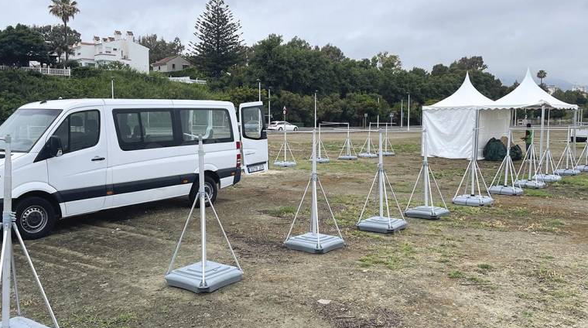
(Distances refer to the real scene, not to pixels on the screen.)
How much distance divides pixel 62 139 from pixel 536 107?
18.4 meters

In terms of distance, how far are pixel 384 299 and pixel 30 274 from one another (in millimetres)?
4272

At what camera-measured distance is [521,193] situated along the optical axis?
13019 millimetres

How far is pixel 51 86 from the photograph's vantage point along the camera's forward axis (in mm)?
64899

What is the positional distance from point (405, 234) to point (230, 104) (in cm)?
467

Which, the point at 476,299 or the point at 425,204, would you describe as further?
the point at 425,204

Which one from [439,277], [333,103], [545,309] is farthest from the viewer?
[333,103]

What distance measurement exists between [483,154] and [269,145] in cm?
1308

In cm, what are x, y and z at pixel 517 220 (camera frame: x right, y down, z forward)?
(428, 109, 979)

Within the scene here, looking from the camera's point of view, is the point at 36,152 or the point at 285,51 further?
the point at 285,51

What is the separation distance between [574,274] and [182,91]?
6710cm

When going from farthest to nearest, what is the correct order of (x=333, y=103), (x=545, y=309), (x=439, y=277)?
(x=333, y=103)
(x=439, y=277)
(x=545, y=309)

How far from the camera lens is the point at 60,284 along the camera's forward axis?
5.82m

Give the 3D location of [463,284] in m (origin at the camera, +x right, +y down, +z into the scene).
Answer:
(1.96, 1.40, 5.93)

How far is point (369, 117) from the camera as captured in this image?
76.3 meters

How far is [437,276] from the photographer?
20.3 feet

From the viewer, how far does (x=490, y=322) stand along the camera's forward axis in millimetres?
4832

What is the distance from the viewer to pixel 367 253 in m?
7.23

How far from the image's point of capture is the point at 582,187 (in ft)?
47.7

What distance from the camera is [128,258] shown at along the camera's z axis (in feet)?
22.7

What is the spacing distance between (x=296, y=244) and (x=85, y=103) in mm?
4281

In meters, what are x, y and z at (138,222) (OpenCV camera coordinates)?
(-2.83, 1.07, 9.16)

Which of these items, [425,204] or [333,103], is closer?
[425,204]
